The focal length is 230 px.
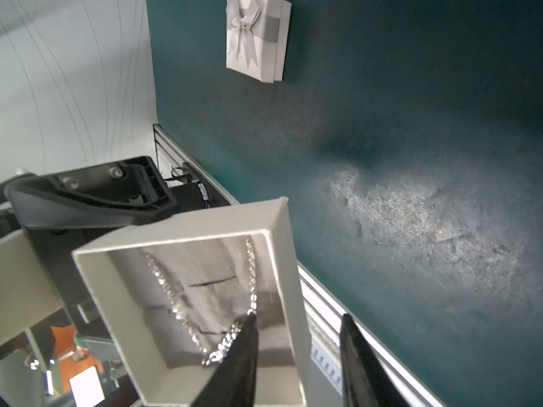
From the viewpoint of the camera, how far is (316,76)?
233 mm

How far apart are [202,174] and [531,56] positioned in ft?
1.57

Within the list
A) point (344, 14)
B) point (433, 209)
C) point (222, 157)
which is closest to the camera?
point (433, 209)

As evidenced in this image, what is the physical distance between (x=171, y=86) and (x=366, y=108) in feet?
1.53

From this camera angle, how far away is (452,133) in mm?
154

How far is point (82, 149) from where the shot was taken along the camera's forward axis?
61.6 centimetres

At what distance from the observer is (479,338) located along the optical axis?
0.553ft

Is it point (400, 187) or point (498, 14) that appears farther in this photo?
point (400, 187)

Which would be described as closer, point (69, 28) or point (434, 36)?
point (434, 36)

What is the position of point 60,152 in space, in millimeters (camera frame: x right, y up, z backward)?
(-497, 114, -594)

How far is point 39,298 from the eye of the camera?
0.14 meters

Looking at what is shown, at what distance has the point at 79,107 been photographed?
567 mm

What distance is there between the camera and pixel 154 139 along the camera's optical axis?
2.291ft

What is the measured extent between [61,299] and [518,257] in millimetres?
288

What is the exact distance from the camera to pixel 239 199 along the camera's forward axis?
1.345 ft

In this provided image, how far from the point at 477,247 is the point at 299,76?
224 mm

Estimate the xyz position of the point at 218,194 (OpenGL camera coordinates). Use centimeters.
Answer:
(-10.0, 1.7, -45.3)
